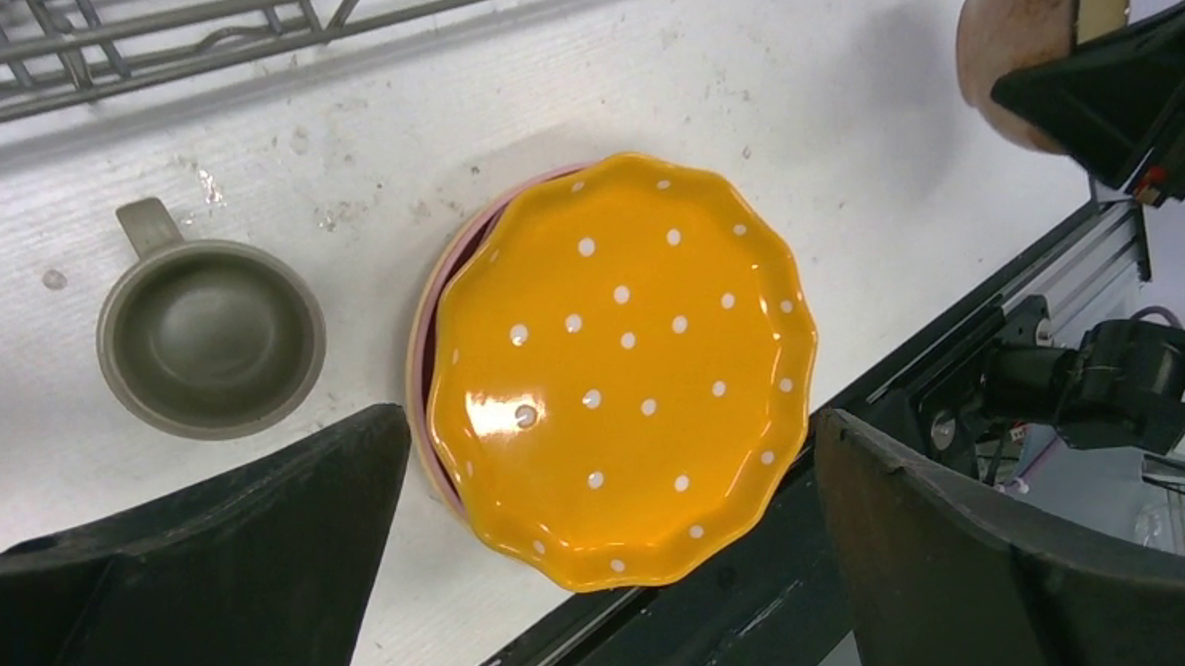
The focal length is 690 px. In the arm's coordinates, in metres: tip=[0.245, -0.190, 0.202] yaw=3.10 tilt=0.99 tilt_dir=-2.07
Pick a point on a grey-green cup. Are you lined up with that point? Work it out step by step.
Grey-green cup: at (210, 334)
Spot straight below the gripper: (404, 368)
Offset right in the picture ≈ -0.068 m
Offset up in the picture ≈ 0.014 m
Picture right, in the arm's axes = (cos(yaw), sin(yaw)) = (cos(3.10), sin(3.10)) = (-0.999, 0.042)
Picture up, in the arm's axes = (-sin(yaw), cos(yaw)) = (-0.042, -0.999)
Move = offset right · picture right + offset up · picture up = -0.068 · (-0.999, 0.042) + 0.014 · (-0.042, -0.999) = (0.067, -0.017) m
Goal = tip + move = (0.245, -0.190) + (0.067, -0.017) = (0.312, -0.207) m
Distance to move = √(0.067² + (-0.017)²) = 0.069 m
Lined up (within 0.02 m)? 0.069 ≥ 0.02, so no
